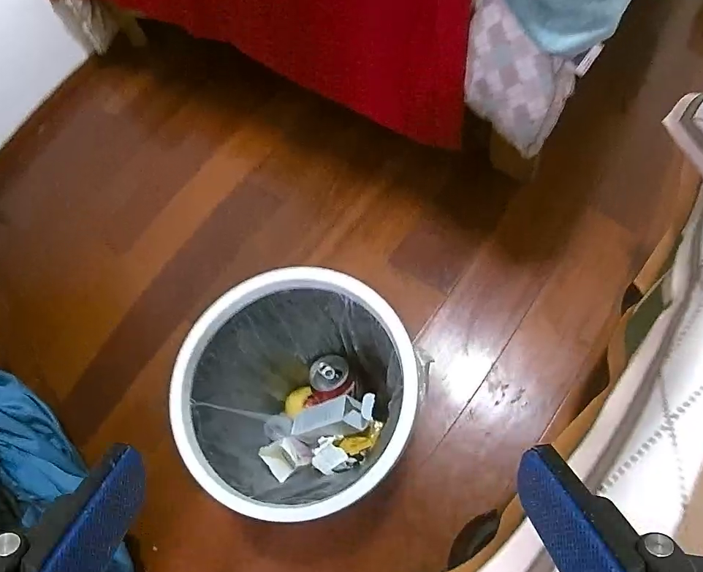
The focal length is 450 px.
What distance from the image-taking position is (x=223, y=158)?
0.979 m

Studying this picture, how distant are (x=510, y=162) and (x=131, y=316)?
31.19 inches

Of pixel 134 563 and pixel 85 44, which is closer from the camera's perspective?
pixel 134 563

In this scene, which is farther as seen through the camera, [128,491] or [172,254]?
[172,254]

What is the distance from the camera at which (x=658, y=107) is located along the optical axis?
842 millimetres

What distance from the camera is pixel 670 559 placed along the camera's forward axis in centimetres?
5.4

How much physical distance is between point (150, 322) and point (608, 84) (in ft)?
3.831

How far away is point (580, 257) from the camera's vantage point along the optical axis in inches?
28.28

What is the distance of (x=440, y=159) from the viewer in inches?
33.91

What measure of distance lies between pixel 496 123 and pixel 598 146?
14.61 inches

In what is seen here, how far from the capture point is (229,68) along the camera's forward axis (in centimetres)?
114.5

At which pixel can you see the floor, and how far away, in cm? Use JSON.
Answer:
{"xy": [188, 173], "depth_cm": 98.1}

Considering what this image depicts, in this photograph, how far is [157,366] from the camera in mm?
775

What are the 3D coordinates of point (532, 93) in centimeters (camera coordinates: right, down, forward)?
(23.7, -25.4, 52.1)

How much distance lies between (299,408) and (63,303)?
66.9cm

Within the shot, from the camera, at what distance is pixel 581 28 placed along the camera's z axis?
1.286 feet

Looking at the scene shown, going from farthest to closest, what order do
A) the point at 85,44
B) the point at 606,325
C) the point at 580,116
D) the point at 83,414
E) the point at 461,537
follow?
1. the point at 85,44
2. the point at 580,116
3. the point at 83,414
4. the point at 606,325
5. the point at 461,537

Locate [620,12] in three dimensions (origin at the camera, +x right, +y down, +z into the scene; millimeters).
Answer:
(297, -305, 363)
